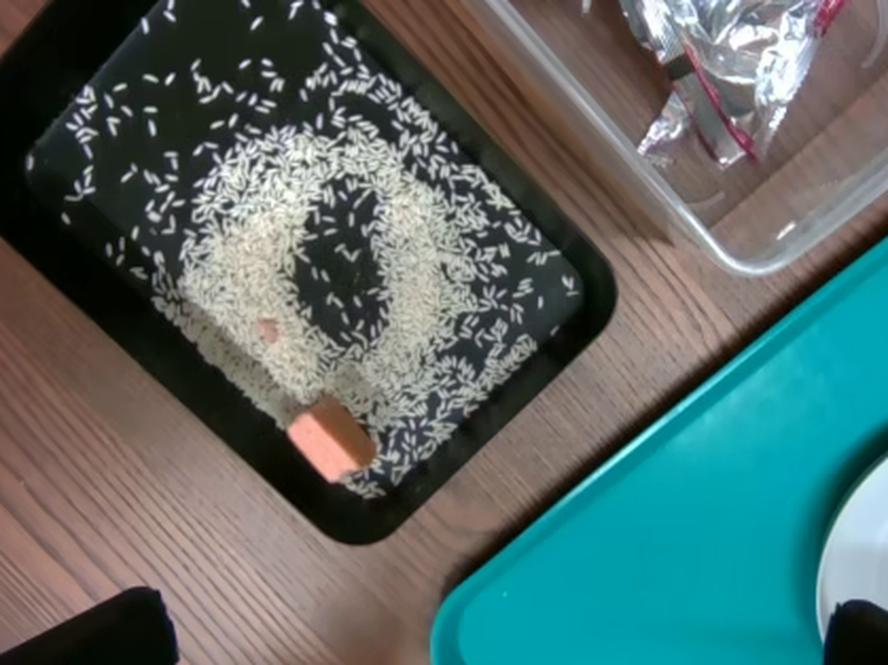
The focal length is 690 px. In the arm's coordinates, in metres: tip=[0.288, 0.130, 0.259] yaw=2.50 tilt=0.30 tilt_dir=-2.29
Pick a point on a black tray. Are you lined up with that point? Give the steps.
Black tray: at (34, 83)
Going straight down, the gripper lands at: (487, 370)
Gap right in the image: about -0.208 m
Gap up in the image: about 0.134 m
Image right, in the arm's axes = (cos(yaw), sin(yaw)) = (cos(2.50), sin(2.50)) = (-0.801, 0.598)
Image up, in the arm's axes = (-sin(yaw), cos(yaw)) = (-0.598, -0.801)
Move = gap right * image right + gap up * image up = -0.208 * (-0.801, 0.598) + 0.134 * (-0.598, -0.801) = (0.086, -0.232) m
Goal = tip + move = (0.288, 0.130) + (0.086, -0.232) = (0.374, -0.102) m
Distance to move = sqrt(0.086^2 + (-0.232)^2) = 0.247 m
Lined up (within 0.02 m)? 0.247 >= 0.02, so no
